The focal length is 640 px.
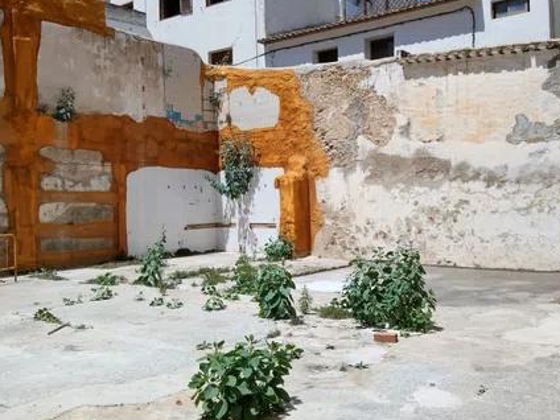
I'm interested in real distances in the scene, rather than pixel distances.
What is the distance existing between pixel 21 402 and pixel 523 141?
9793 millimetres

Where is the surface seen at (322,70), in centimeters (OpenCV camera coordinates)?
(96, -311, 1408)

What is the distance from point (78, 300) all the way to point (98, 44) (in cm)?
649

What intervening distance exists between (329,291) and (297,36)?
1529 cm

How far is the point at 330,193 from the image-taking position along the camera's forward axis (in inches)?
553

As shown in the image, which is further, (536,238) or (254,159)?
(254,159)

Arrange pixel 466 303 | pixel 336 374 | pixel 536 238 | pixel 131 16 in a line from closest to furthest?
pixel 336 374, pixel 466 303, pixel 536 238, pixel 131 16

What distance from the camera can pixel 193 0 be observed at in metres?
26.4

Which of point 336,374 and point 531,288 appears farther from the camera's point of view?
point 531,288

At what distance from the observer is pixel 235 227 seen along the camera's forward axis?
15.4m

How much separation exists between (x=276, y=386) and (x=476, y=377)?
175cm

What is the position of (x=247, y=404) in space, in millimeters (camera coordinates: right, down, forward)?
(-213, 1283, 4228)

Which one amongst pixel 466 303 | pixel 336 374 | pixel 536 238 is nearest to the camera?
pixel 336 374

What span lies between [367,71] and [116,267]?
653cm

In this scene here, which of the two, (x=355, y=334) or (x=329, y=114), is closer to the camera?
(x=355, y=334)

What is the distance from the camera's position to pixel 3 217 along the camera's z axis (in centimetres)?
1146

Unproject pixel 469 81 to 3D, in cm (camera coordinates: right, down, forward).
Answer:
(368, -250, 1220)

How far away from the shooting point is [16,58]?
11.7 metres

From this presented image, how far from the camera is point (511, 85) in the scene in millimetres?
11707

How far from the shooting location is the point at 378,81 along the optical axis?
13246mm

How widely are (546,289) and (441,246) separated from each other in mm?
3054

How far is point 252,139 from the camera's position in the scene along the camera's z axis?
15.1 meters

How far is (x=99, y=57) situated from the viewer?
43.2 ft
